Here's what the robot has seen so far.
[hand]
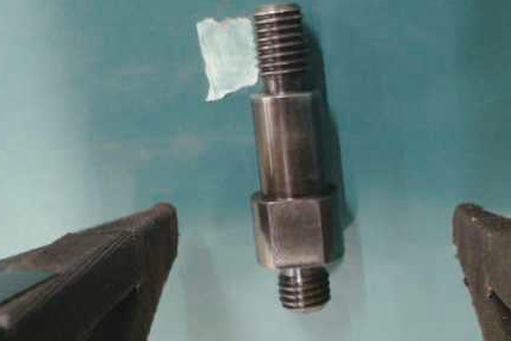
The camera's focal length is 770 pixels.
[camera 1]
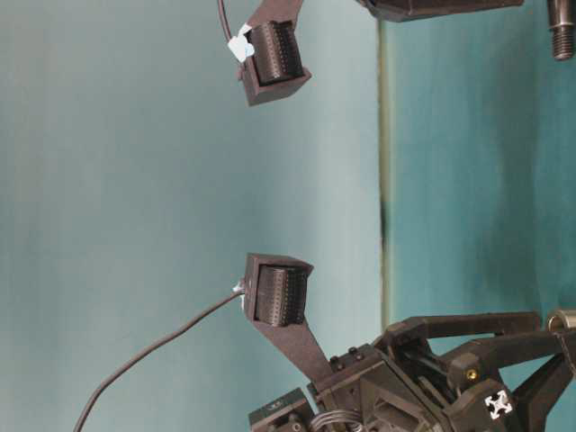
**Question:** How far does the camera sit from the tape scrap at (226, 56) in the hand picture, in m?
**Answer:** 0.173 meters

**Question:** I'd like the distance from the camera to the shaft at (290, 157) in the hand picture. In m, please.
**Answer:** 0.166 meters

